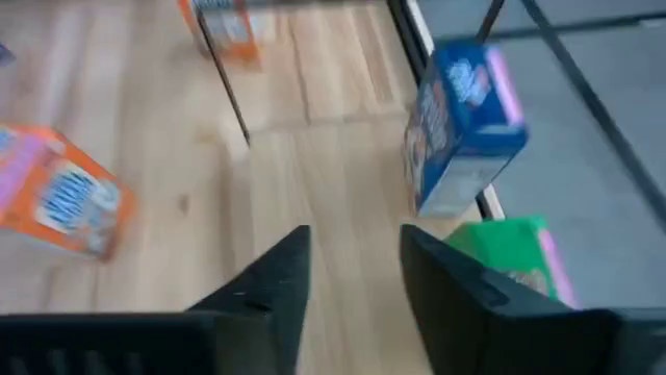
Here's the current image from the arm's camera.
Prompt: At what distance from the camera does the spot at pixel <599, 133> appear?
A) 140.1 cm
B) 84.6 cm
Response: A

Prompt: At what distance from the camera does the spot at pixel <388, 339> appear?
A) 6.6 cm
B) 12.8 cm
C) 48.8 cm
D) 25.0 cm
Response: D

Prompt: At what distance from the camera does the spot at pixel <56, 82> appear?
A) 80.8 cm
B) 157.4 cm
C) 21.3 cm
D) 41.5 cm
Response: D

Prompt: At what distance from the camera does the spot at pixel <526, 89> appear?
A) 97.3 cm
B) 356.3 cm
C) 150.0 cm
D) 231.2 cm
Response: C

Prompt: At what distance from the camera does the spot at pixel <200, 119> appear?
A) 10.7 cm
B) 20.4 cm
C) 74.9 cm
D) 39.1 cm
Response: D

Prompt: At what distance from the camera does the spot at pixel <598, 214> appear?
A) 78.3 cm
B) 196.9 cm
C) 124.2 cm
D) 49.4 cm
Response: C

